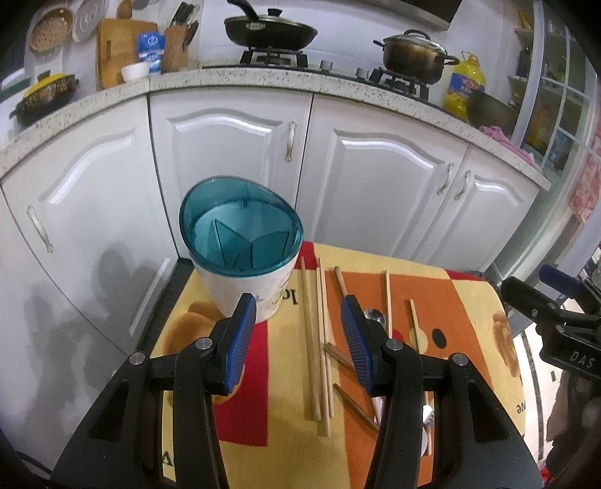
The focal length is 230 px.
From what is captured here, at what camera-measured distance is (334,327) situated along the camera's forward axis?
0.929 ft

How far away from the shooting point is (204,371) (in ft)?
0.219

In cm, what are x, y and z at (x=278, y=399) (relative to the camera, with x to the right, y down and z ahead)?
(-2.1, 16.4, 20.8)

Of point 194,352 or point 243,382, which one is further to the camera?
point 243,382

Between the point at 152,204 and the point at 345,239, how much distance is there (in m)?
0.643

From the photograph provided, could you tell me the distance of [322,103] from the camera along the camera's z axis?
18.12 inches

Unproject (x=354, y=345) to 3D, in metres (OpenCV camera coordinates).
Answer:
(0.024, 0.042, 0.089)

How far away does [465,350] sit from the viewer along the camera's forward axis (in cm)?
26.1

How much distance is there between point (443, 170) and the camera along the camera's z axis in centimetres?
53.1

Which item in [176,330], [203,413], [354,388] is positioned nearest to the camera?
[203,413]

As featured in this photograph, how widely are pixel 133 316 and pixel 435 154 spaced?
39.49 inches

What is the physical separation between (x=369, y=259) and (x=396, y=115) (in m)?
0.361

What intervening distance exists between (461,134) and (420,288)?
1.374 feet

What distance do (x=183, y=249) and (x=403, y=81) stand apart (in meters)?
1.085

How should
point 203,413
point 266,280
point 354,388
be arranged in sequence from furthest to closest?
point 354,388, point 266,280, point 203,413

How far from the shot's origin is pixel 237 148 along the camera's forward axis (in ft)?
1.818

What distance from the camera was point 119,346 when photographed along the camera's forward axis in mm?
487

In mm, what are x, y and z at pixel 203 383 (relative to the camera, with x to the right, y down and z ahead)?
(-30, 44, 60)

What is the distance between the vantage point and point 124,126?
39.5 cm

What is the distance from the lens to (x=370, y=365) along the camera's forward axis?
7.0 cm

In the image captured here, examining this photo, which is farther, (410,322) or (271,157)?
(271,157)

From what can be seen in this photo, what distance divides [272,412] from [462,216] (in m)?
0.764

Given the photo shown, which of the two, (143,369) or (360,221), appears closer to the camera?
(143,369)
